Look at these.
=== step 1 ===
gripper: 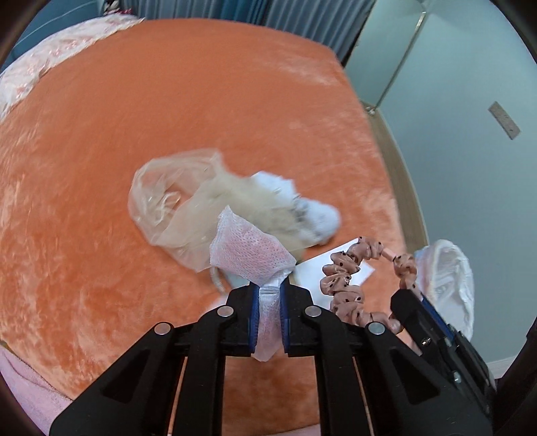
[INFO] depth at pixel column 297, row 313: 79 millimetres
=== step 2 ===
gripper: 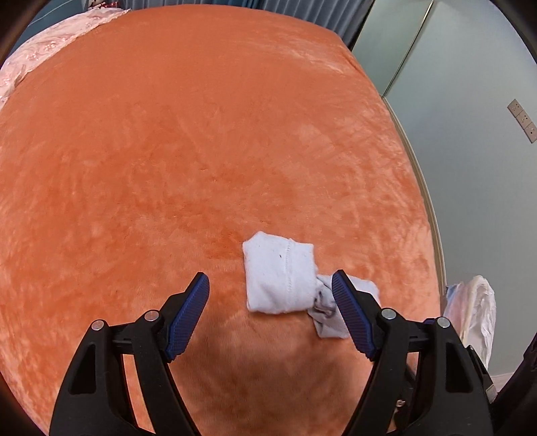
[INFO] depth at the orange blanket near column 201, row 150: 212 millimetres
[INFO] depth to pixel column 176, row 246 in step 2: 165 millimetres
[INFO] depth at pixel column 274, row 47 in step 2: 404 millimetres
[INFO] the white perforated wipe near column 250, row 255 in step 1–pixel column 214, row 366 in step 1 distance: 58 millimetres
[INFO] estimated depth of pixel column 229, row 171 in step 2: 209 millimetres
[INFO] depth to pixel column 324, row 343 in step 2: 158 millimetres
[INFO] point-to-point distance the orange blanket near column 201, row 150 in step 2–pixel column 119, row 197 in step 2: 102 millimetres
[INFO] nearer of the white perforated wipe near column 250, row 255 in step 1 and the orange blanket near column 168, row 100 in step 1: the white perforated wipe
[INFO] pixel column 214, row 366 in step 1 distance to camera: 50 millimetres
